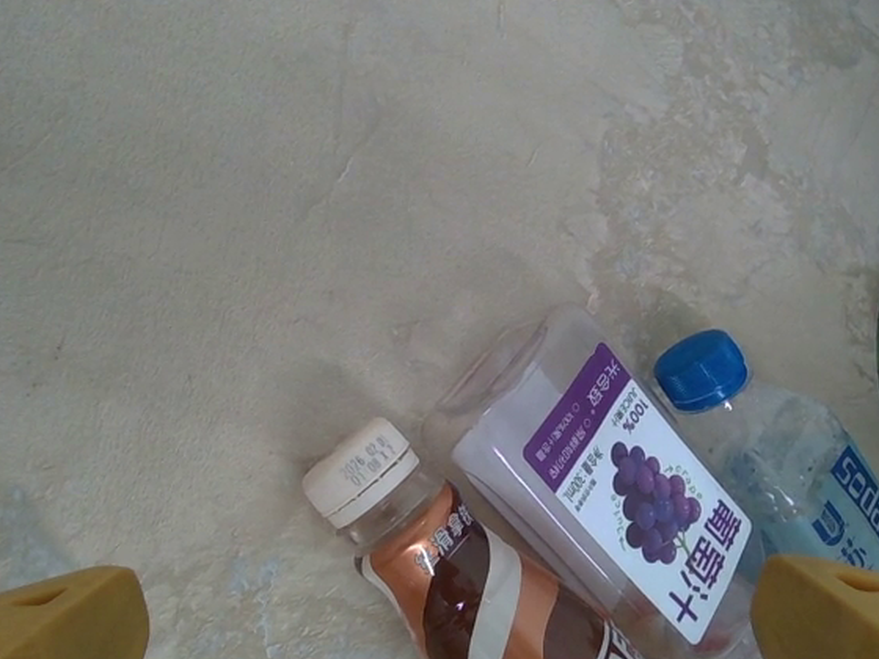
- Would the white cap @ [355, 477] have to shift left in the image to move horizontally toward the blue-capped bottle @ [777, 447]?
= no
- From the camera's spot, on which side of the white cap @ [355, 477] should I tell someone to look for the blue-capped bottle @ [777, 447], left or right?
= right
